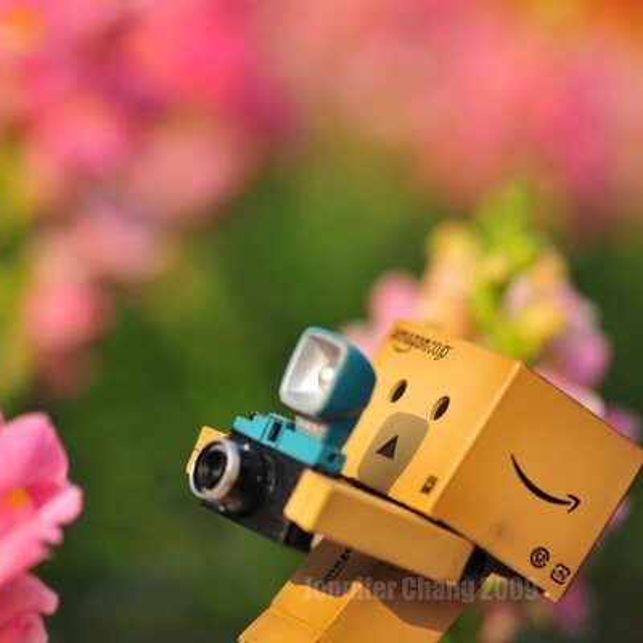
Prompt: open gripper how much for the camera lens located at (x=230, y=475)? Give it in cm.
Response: 0.9 centimetres

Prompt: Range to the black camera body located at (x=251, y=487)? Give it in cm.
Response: 45.5 centimetres

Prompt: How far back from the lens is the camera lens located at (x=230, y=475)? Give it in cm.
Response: 45.3 centimetres

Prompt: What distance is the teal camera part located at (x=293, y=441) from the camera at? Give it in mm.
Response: 457 millimetres

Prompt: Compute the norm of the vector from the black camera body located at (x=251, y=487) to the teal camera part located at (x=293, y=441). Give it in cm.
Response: 0.9 centimetres

